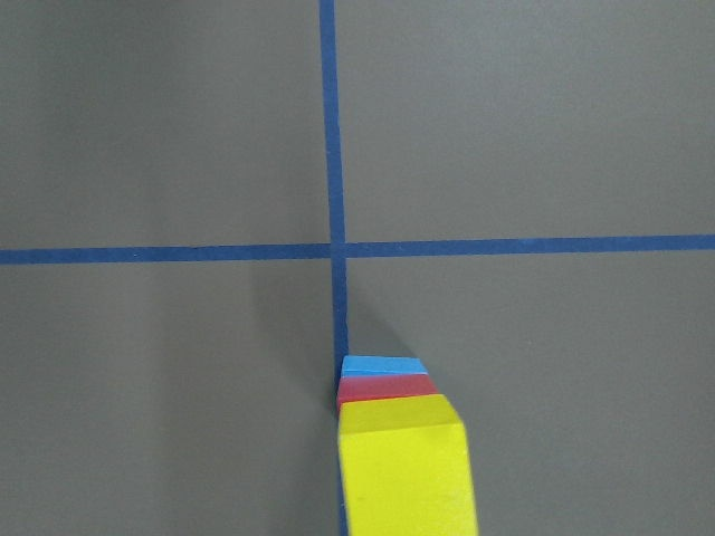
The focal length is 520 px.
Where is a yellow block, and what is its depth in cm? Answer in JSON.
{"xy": [406, 469], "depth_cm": 20.4}
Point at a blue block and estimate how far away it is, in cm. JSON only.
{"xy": [355, 365], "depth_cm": 32.0}
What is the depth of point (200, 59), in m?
0.347
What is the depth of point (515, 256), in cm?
34.8
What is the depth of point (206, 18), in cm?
34.6
